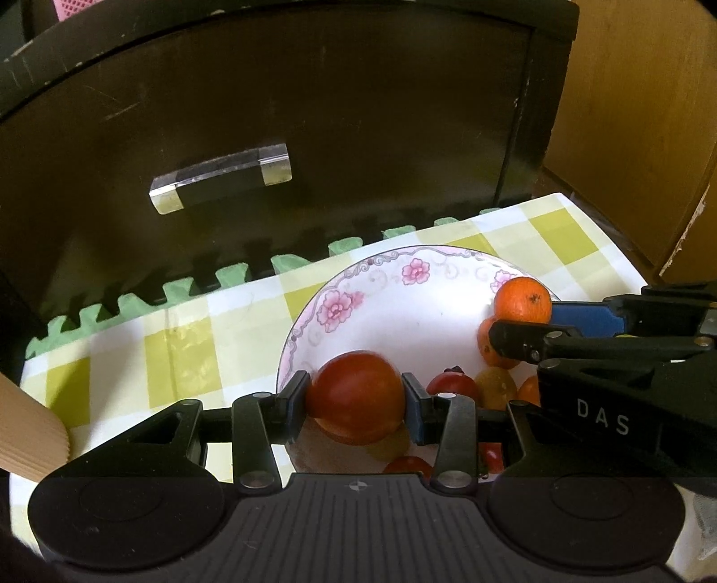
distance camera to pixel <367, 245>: 26 centimetres
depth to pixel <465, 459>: 7 centimetres
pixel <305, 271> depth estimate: 25 centimetres
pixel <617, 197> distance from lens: 55 centimetres
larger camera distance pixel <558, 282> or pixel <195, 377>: pixel <558, 282>
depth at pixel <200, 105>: 15 centimetres
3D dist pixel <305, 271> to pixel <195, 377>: 11 centimetres
